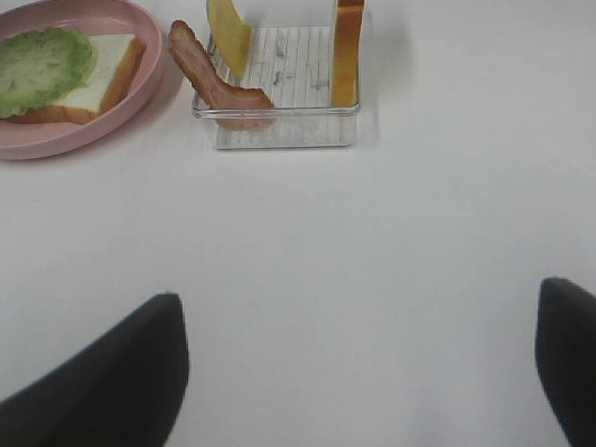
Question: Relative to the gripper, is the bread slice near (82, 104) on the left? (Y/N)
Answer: Y.

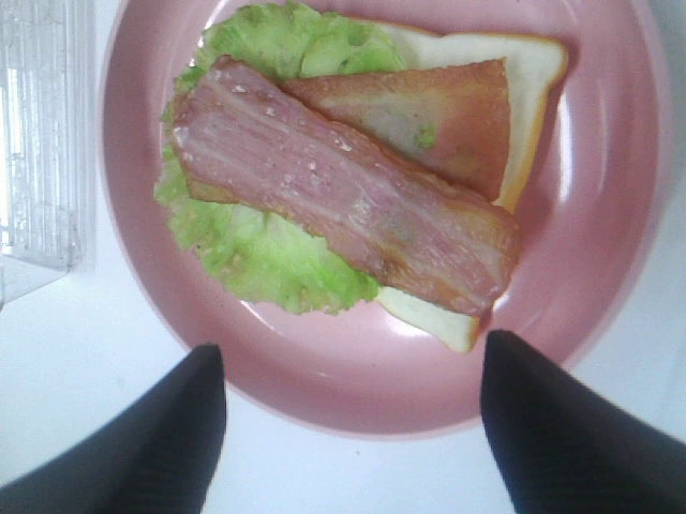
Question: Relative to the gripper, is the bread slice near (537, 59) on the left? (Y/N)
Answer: N.

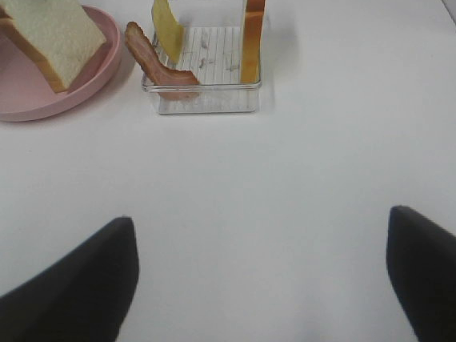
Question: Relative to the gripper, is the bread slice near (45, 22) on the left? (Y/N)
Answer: Y.

